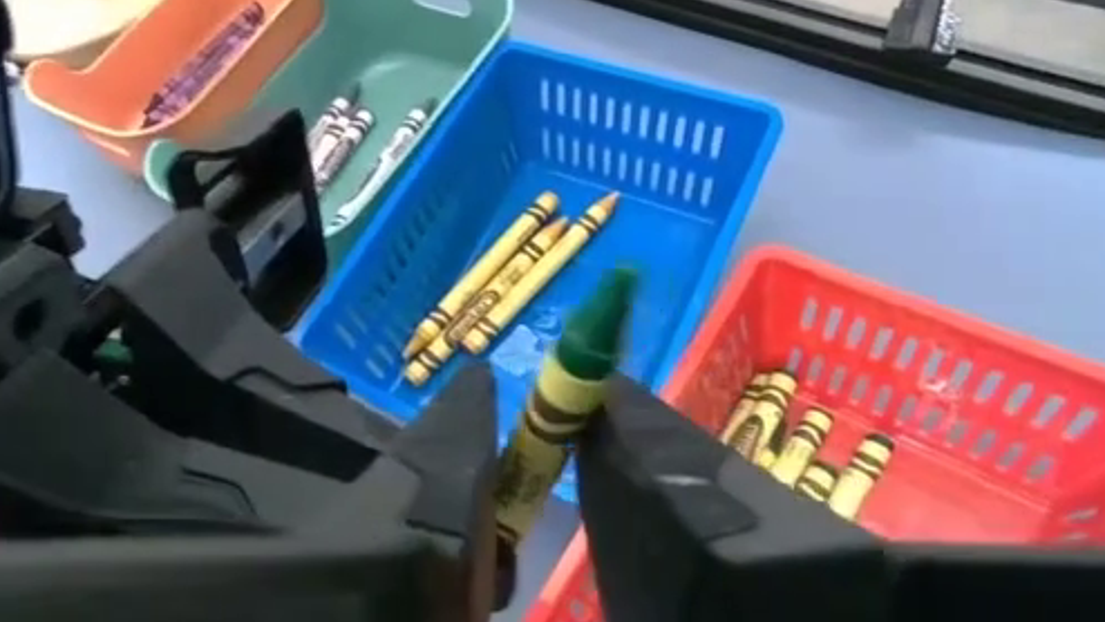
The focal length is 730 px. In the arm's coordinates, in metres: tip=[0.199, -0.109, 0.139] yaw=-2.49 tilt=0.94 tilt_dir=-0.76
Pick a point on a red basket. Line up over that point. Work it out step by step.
Red basket: pixel (1041, 441)
Going straight down, the gripper lands at: (538, 397)
Error right in the image: about 0.126 m
Error up in the image: about 0.026 m (as if seen from straight overhead; perspective puts the point's pixel below the landing spot)
Image right, in the arm's axes = (cos(yaw), sin(yaw)) = (cos(-2.49), sin(-2.49)) = (-0.795, -0.606)
Image up, in the arm's axes = (-sin(yaw), cos(yaw)) = (0.606, -0.795)
Move = error right * image right + error up * image up = 0.126 * (-0.795, -0.606) + 0.026 * (0.606, -0.795) = (-0.084, -0.097) m
New position = tip + move = (0.199, -0.109) + (-0.084, -0.097) = (0.115, -0.206) m
Length of the move = sqrt((-0.084)^2 + (-0.097)^2) = 0.128 m
Lined up to begin with (within 0.02 m)? 0.128 >= 0.02, so no
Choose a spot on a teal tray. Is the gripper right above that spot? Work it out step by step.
Teal tray: pixel (410, 32)
Going straight down, the gripper lands at: (538, 397)
Error right in the image: about -0.067 m
Error up in the image: about 0.247 m
Image right, in the arm's axes = (cos(yaw), sin(yaw)) = (cos(-2.49), sin(-2.49)) = (-0.795, -0.606)
Image up, in the arm's axes = (-sin(yaw), cos(yaw)) = (0.606, -0.795)
Move = error right * image right + error up * image up = -0.067 * (-0.795, -0.606) + 0.247 * (0.606, -0.795) = (0.203, -0.156) m
New position = tip + move = (0.199, -0.109) + (0.203, -0.156) = (0.402, -0.265) m
Length of the move = sqrt(0.203^2 + (-0.156)^2) = 0.256 m
Lined up (within 0.02 m)? 0.256 >= 0.02, so no
